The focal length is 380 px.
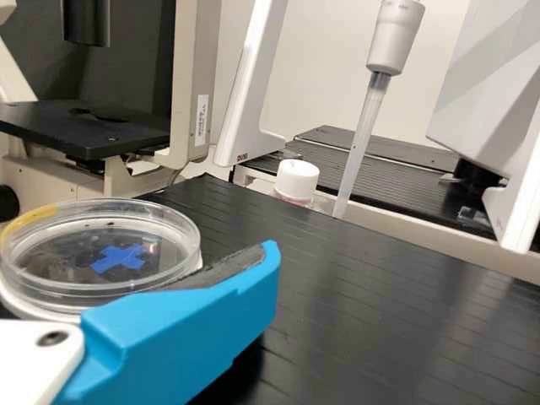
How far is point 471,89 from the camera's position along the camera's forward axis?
1.519ft

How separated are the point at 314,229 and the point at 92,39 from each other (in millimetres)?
334

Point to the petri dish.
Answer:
(63,257)

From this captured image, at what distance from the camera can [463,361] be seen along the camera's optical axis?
185 mm

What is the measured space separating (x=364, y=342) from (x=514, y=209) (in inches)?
7.38

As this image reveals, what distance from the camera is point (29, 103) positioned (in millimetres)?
535

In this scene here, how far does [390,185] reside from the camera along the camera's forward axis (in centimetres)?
47.9

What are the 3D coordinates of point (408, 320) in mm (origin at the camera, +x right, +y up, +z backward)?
(76, -65, -209)

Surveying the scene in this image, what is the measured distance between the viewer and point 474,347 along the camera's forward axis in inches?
7.74

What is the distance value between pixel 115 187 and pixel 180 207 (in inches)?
5.56

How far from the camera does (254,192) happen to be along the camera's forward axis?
36.2cm

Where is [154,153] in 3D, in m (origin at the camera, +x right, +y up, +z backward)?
(-0.121, 0.052, -0.402)

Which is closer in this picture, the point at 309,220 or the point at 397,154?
the point at 309,220

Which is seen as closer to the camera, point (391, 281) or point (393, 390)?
point (393, 390)

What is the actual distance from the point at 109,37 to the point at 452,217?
0.431 m

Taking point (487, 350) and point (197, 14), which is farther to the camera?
point (197, 14)

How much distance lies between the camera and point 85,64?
110.8 cm

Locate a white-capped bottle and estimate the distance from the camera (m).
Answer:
(297, 179), 0.345 m

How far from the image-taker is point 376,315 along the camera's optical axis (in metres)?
0.208
